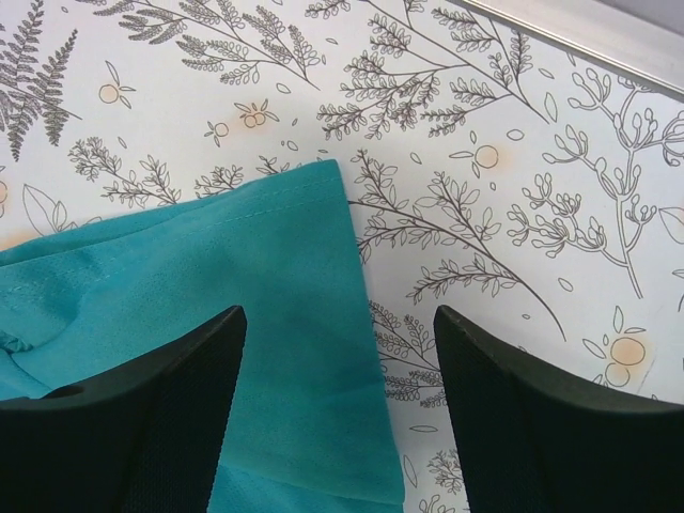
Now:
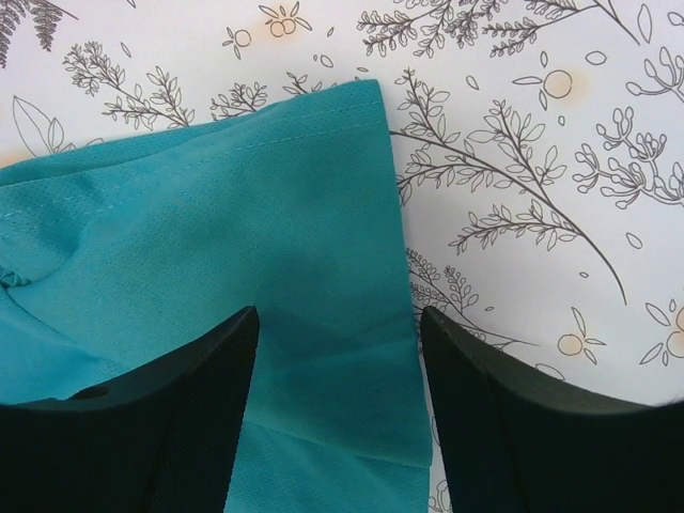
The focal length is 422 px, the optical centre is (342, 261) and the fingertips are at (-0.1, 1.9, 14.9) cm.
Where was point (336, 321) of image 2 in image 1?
[311, 369]
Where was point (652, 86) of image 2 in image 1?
[563, 155]
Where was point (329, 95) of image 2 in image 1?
[295, 174]
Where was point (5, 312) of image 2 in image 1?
[8, 376]
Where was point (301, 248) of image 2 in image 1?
[277, 305]
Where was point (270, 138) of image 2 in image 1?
[246, 212]
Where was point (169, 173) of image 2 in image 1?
[159, 245]
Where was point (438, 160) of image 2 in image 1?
[392, 224]
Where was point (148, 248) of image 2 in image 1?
[140, 312]
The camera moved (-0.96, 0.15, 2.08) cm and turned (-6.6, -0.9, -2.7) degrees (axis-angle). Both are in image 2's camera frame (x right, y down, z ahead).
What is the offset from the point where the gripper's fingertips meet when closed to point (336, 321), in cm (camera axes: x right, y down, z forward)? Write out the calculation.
In image 1: (311, 369)
Lens distortion: small
With the camera's turn undone = (311, 369) rotated by (6.6, 0.9, 2.7) degrees = (314, 317)
Disparity in x = 314 - 336 = -22 px
Pixels from centre = 314 - 342 = -28 px
Depth = (focal length * move right - pixels from centre * move ahead) / disparity = (422 * (-0.96) - (-28) * 2.08) / (-22) = (-405.12 - (-58.24)) / (-22) = -346.88 / (-22) = 15.8 cm
Right of the camera = (x - centre x) * depth / focal length = (336 - 342) * 15.8 / 422 = -0.2 cm
Down from the camera = (y - centre y) * depth / focal length = (321 - 261) * 15.8 / 422 = 2.2 cm
From the fingertips = (right, down, depth) - fingertips = (-0.2, 2.2, 15.8) - (-0.1, 1.9, 14.9) = (-0.1, 0.3, 0.9) cm
Between the fingers? yes
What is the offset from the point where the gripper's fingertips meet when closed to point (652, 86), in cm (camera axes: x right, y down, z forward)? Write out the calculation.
In image 1: (563, 155)
Lens distortion: small
With the camera's turn undone = (563, 155) rotated by (6.6, 0.9, 2.7) degrees = (586, 112)
Disparity in x = 586 - 652 = -66 px
Pixels from centre = 586 - 342 = 244 px
Depth = (focal length * move right - pixels from centre * move ahead) / disparity = (422 * (-0.96) - 244 * 2.08) / (-66) = (-405.12 - 507.52) / (-66) = -912.64 / (-66) = 13.8 cm
Right of the camera ~ 10.3 cm
Down from the camera ~ -5.8 cm
From the fingertips = (right, down, depth) - fingertips = (10.3, -5.8, 13.8) - (-0.1, 1.9, 14.9) = (10.4, -7.7, -1.1) cm
Between the fingers? no
